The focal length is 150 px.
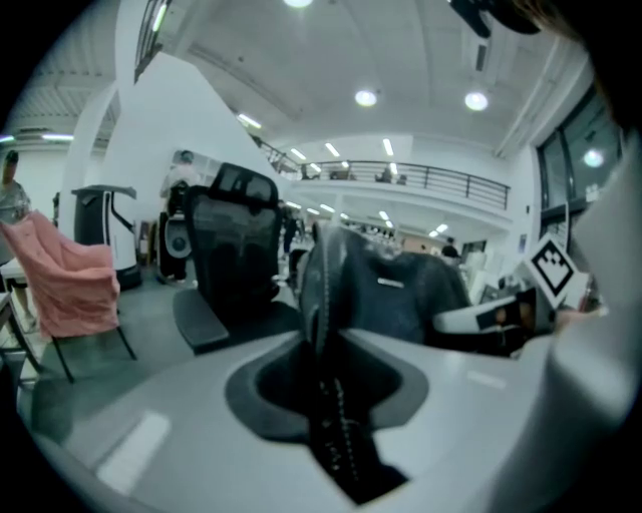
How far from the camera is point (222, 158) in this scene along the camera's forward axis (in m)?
2.11

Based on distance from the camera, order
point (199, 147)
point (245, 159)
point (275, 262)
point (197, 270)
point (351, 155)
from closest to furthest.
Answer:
point (197, 270), point (275, 262), point (199, 147), point (245, 159), point (351, 155)

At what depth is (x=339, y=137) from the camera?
13.841 feet

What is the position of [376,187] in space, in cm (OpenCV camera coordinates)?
(155.6, -197.2, 402.1)

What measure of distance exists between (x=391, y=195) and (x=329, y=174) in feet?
7.45

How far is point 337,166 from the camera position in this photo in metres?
4.80

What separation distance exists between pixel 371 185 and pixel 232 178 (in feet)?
14.20

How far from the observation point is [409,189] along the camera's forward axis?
369.8 cm

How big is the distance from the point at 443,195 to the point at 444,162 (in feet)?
3.64

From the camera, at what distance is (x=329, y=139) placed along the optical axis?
173.41 inches

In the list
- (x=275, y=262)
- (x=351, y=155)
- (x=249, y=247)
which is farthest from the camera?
(x=351, y=155)

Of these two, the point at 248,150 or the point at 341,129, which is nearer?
the point at 248,150

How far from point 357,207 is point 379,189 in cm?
112.5

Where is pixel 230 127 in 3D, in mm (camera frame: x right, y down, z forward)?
(-1736, -2415, 2065)

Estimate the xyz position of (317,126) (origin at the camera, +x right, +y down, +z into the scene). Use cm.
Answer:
(-17.3, -426.3, 408.7)

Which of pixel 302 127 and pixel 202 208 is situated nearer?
pixel 202 208

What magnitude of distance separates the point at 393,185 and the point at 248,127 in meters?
4.89

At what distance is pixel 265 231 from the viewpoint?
2.486 ft

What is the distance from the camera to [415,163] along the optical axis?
145.62 inches

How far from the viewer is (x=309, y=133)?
4.39 metres

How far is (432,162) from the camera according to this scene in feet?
11.30

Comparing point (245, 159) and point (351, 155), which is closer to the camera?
point (245, 159)

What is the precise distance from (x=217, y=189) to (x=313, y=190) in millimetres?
4865
